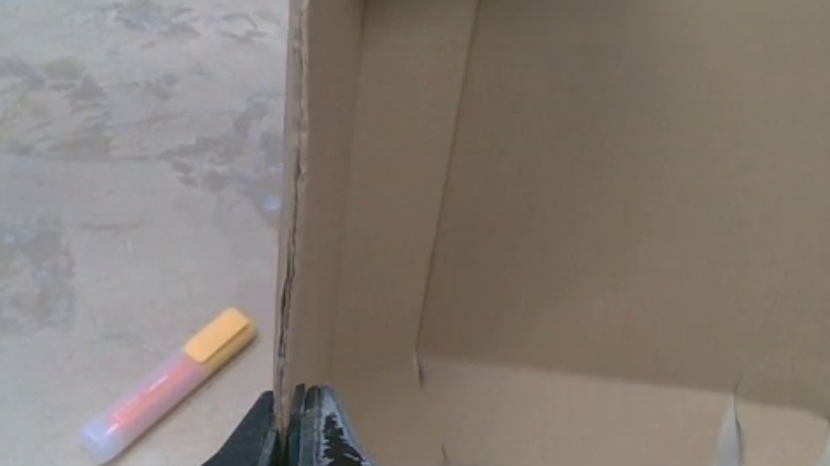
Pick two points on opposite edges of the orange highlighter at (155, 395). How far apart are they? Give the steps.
Actual size: about 11.3 cm
Edge pixels: (88, 451), (247, 319)
Size in the image = sqrt((247 - 88)^2 + (451 - 319)^2) = 207 px
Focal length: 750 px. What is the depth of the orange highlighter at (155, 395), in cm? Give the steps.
Depth = focal length * actual size / size in the image = 750 * 11.3 / 207 = 40.9 cm
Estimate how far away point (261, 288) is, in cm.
47.7
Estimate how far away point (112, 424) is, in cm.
39.2
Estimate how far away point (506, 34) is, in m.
0.32
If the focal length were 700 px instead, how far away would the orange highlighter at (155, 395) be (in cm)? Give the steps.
Depth = focal length * actual size / size in the image = 700 * 11.3 / 207 = 38.2 cm
